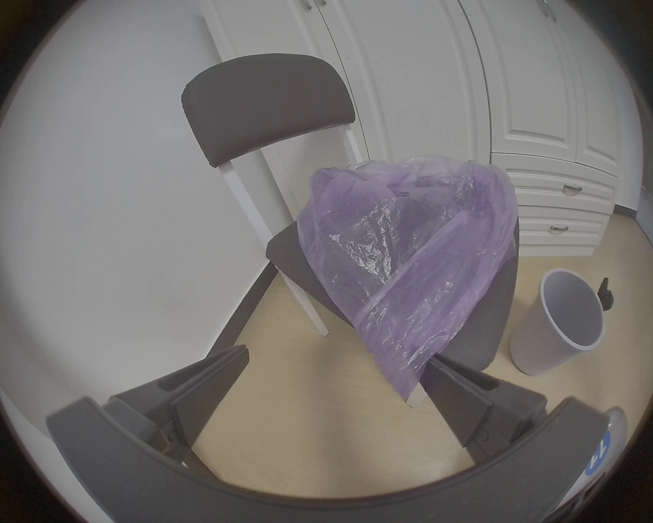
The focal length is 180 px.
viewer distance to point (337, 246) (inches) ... 5.5
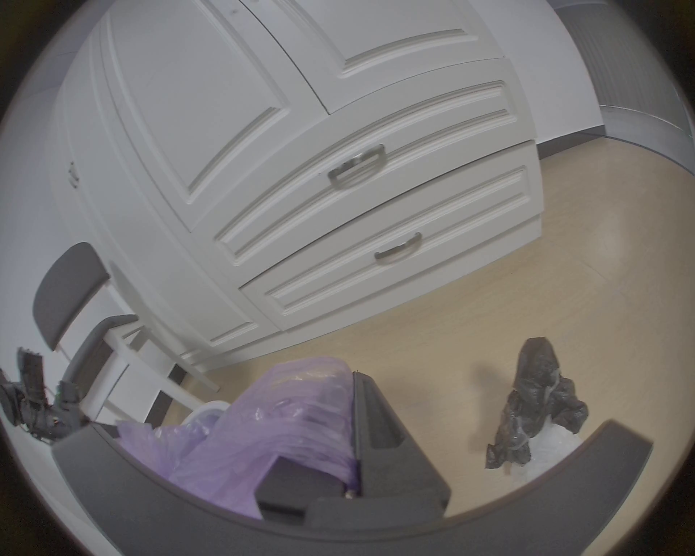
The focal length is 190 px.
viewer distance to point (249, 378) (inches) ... 22.4
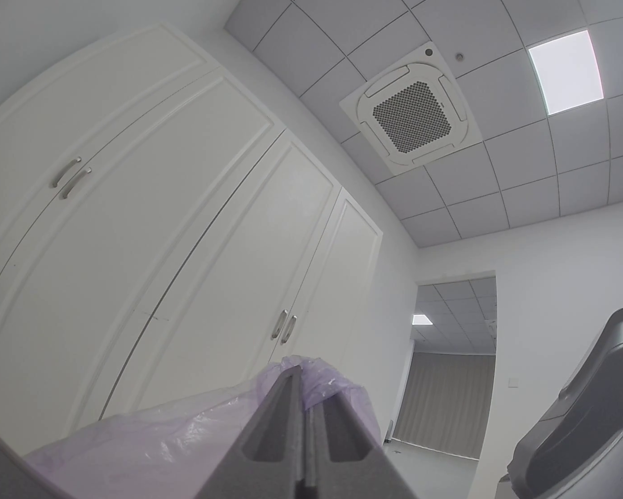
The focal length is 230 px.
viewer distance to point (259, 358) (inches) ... 27.9
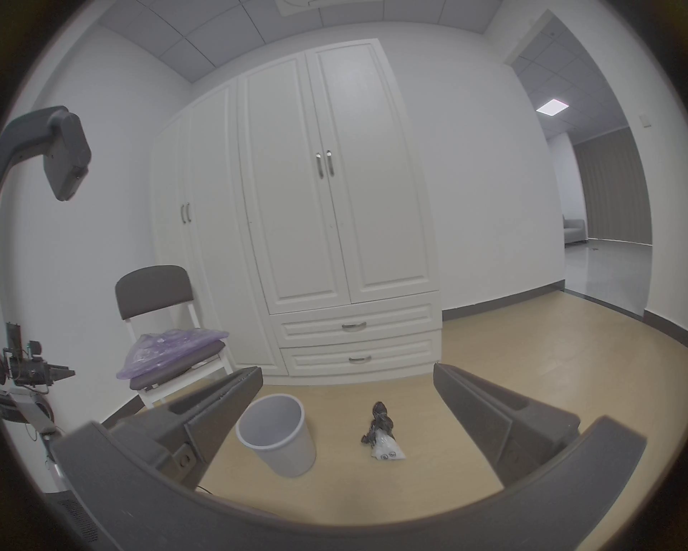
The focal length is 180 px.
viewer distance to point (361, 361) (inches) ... 33.4
